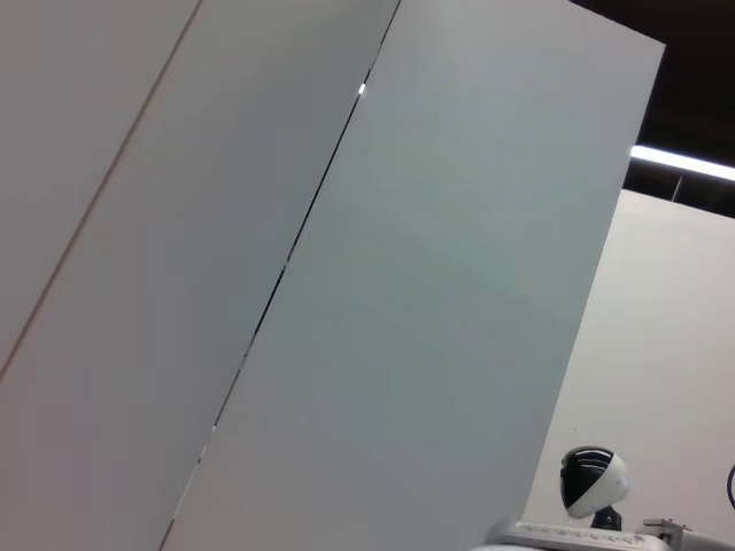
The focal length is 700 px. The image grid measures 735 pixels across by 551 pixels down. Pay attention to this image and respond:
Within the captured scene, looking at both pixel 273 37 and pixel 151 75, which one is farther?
pixel 273 37

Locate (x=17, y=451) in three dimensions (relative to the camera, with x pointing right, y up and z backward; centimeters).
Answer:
(-24.3, -12.4, -50.3)

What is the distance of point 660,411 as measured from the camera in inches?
113.80

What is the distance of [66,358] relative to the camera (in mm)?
521

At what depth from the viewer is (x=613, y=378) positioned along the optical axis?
2.914 metres

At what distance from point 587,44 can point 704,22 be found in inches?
116.44

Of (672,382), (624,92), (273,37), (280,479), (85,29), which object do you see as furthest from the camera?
(672,382)

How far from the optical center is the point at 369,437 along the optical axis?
839 mm

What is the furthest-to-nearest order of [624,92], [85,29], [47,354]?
[624,92]
[47,354]
[85,29]

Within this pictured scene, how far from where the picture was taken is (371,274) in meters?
0.893

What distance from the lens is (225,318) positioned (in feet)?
2.502

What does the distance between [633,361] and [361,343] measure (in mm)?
2380

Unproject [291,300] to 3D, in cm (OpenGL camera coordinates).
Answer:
(-8.6, -2.7, -87.8)

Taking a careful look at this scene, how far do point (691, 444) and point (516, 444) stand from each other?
7.763 feet

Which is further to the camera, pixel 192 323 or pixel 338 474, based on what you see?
pixel 338 474

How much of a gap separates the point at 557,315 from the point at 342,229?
0.977 ft

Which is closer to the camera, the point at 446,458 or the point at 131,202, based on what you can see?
the point at 131,202

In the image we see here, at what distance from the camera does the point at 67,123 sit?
44.9 cm

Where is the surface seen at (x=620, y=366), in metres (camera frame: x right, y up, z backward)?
(1.084, -0.368, -2.929)

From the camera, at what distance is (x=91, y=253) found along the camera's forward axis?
51.1cm

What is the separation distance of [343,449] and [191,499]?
18.3cm

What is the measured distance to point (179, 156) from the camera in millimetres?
581

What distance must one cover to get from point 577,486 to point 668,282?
4.900ft
